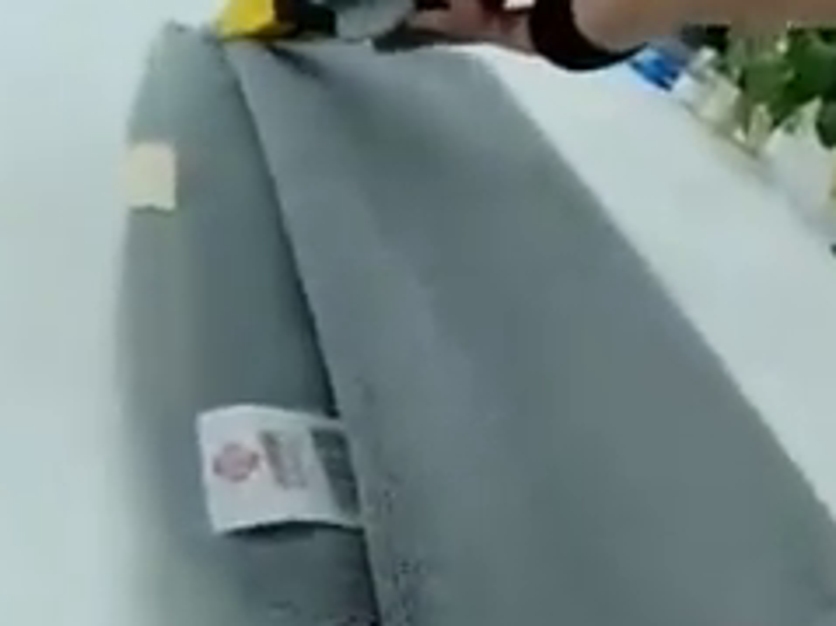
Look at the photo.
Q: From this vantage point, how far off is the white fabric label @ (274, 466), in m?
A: The white fabric label @ (274, 466) sits about 0.150 m away.
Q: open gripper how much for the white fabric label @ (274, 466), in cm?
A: Looks like 3.1 cm.
